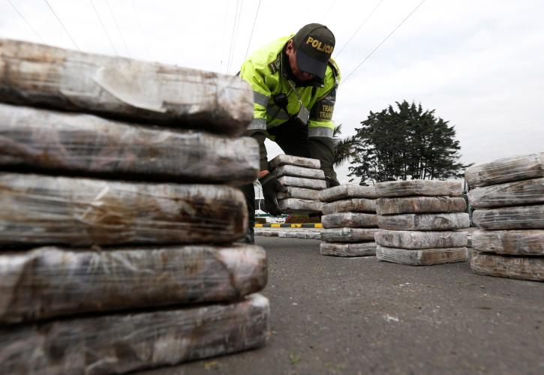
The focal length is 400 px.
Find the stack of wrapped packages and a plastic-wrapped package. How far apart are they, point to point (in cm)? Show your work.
Stack of wrapped packages: pixel (421, 222), depth ≈ 97.6 cm
Plastic-wrapped package: pixel (421, 239), depth ≈ 97.3 cm
Gap in the image plane ≈ 4.2 cm
Depth gap = 97.6 − 97.3 = 0.3 cm
Total distance = √(gap in the image plane² + depth gap²) = √(4.2² + 0.3²) = 4.2 cm
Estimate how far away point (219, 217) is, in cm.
49.8
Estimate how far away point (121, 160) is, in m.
0.468
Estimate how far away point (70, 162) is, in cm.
45.3
